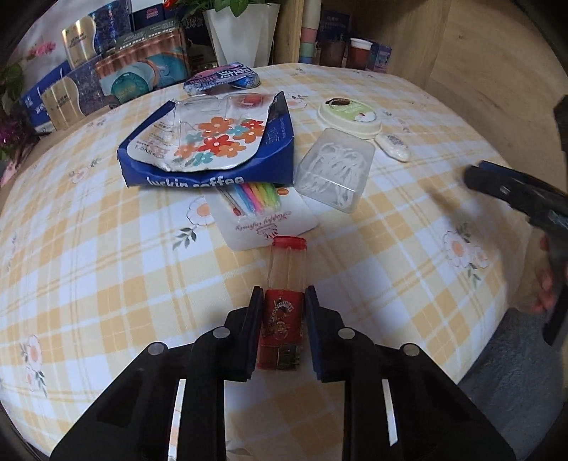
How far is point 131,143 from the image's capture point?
131mm

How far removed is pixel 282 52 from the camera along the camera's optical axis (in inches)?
15.43

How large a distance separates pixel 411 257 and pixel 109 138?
0.405 m

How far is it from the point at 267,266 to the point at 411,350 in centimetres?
10.0

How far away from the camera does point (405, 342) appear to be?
11.8cm

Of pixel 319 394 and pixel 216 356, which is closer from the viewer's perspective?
pixel 216 356

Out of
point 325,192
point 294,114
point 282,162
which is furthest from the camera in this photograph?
point 294,114

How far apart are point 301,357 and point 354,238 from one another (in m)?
0.092

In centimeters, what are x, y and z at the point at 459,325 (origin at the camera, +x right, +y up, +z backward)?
(14.3, -7.2, -12.2)

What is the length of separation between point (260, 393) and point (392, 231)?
15.3 cm

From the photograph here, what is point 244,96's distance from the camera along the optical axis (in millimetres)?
201

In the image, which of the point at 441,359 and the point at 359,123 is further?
the point at 359,123

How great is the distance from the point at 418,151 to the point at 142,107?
440 millimetres

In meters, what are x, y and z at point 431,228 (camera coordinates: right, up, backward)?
(0.137, 0.007, -0.168)

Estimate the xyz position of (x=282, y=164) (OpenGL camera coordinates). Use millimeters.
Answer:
(0, 50, -148)

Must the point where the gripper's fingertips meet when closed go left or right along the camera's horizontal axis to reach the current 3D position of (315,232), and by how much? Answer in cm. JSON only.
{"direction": "right", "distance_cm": 2.4}

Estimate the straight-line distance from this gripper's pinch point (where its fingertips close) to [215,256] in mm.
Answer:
52

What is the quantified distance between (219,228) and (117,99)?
0.442 meters

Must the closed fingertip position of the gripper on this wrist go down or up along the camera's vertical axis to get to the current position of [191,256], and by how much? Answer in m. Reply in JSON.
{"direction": "up", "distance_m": 0.020}

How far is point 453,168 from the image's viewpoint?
0.229m

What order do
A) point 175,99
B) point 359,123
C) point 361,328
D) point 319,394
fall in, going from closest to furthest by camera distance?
point 319,394
point 361,328
point 359,123
point 175,99

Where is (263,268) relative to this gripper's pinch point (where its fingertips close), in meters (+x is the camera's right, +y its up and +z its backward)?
(-0.012, 0.013, -0.010)

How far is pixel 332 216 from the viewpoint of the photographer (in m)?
0.167

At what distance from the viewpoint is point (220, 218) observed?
6.20 inches

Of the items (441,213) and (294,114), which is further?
(294,114)

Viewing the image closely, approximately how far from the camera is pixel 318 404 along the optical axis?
0.097m

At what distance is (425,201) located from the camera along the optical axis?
0.608 ft
